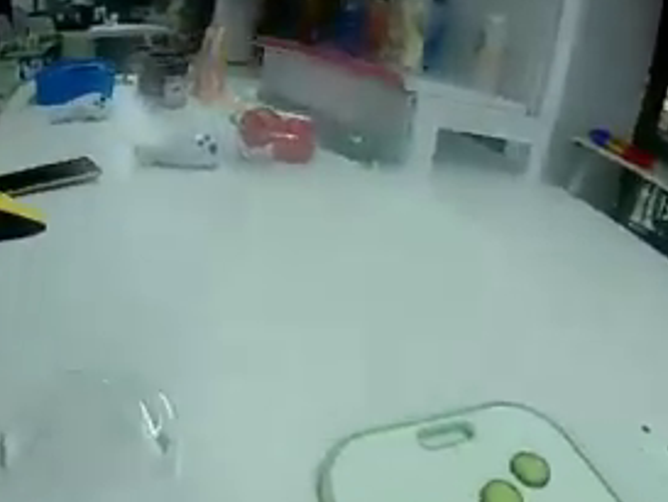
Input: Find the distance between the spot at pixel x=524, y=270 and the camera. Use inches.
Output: 24.7 inches, roughly.
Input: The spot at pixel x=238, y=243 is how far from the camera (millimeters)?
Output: I'd estimate 533 millimeters.
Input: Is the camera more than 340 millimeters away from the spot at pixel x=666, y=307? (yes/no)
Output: yes
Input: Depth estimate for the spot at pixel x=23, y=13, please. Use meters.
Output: 5.189 meters, roughly.
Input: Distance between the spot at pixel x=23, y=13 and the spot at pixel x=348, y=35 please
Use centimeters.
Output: That's roughly 616.5 centimeters.
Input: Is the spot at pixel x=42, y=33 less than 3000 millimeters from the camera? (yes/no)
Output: no
